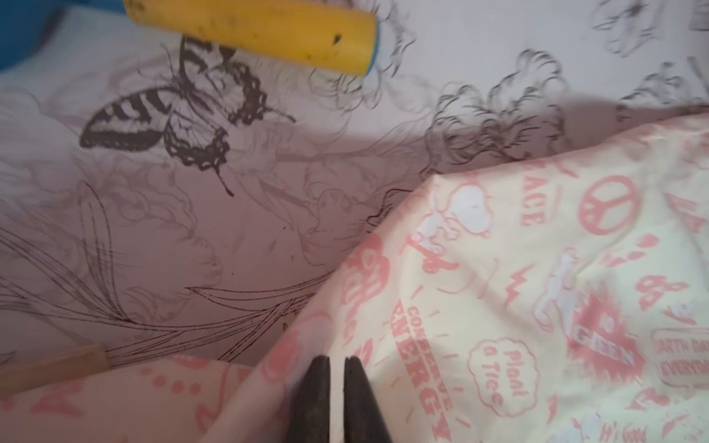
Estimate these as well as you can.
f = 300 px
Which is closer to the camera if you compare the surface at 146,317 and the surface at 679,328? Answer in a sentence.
The nearer one is the surface at 146,317.
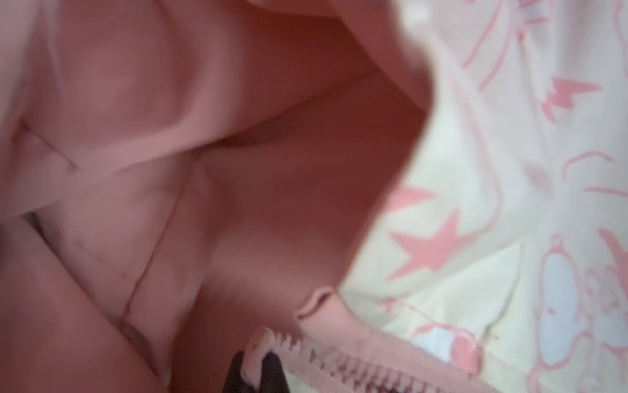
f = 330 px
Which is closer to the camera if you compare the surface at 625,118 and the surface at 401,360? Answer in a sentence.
The nearer one is the surface at 401,360.
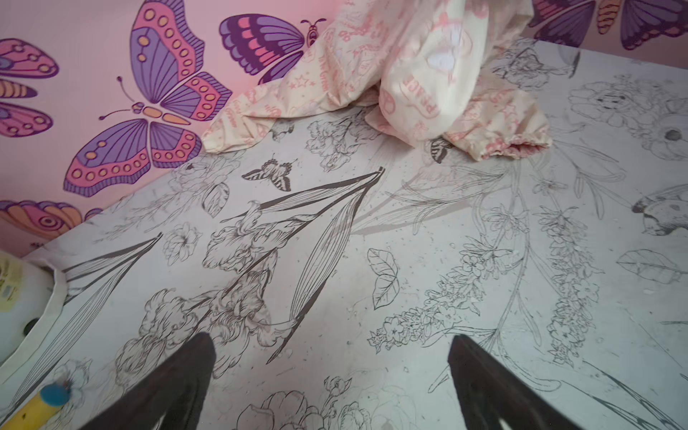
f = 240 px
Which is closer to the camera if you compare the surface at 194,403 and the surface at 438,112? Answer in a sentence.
The nearer one is the surface at 194,403.
